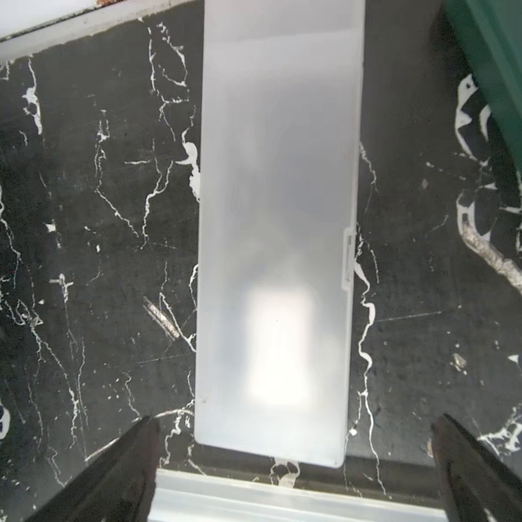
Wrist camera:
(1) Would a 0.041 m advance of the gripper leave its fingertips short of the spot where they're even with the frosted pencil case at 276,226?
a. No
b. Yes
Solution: b
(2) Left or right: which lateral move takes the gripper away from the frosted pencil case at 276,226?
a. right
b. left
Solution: a
